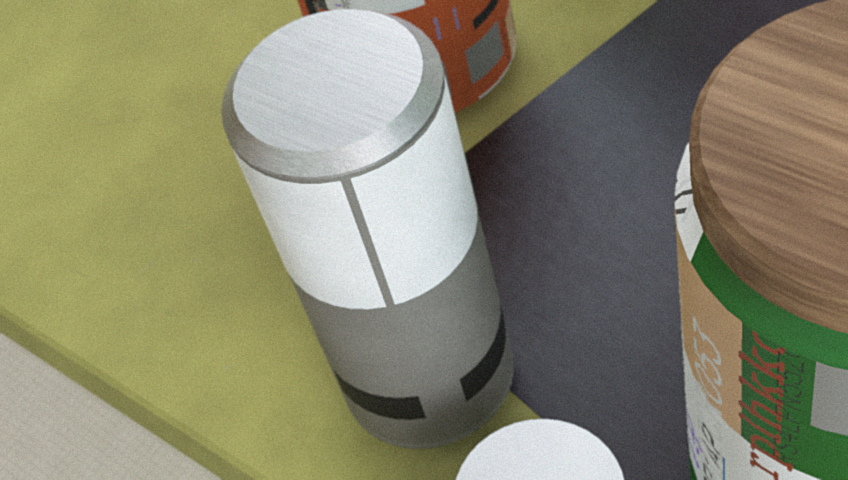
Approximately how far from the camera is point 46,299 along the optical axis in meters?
0.462

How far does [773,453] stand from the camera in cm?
28.8

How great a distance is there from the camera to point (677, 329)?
16.04 inches

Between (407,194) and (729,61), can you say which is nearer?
(729,61)

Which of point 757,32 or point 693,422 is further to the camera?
point 693,422

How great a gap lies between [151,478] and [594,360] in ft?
3.845

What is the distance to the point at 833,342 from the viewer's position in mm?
249

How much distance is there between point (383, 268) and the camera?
0.324 m

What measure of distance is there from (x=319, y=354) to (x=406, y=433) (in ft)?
0.172

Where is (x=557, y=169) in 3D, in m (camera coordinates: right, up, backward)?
(0.045, 0.024, -0.454)

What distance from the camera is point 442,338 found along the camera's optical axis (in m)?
0.353

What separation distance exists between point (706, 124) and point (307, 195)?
0.091m

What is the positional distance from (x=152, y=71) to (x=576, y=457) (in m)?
0.263

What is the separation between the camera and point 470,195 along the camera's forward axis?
0.338 m

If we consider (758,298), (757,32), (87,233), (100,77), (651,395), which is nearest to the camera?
(758,298)

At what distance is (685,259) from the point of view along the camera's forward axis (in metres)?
0.274

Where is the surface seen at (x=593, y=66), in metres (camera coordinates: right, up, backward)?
(0.061, 0.062, -0.480)

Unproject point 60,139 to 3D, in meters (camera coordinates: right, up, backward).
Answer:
(-0.138, 0.038, -0.509)

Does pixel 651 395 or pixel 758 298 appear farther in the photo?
pixel 651 395

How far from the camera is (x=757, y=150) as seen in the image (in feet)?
0.846

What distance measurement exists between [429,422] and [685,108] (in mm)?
153

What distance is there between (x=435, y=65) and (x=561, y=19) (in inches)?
7.92

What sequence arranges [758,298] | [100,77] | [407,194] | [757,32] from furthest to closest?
[100,77] → [407,194] → [757,32] → [758,298]
